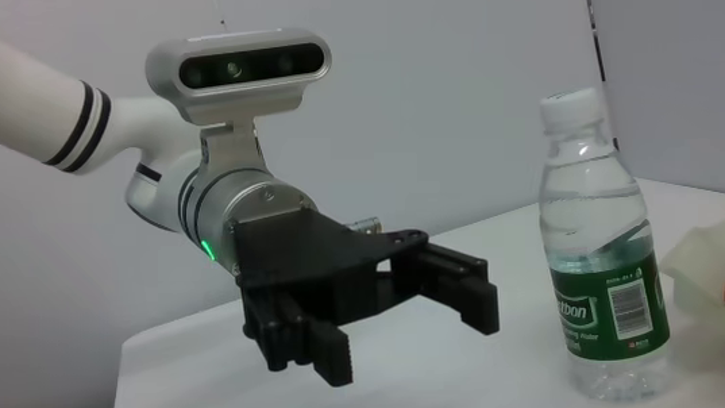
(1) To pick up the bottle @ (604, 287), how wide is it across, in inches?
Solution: roughly 2.3 inches
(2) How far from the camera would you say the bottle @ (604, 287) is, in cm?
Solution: roughly 45.2 centimeters
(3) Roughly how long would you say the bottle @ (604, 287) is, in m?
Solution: roughly 0.177 meters
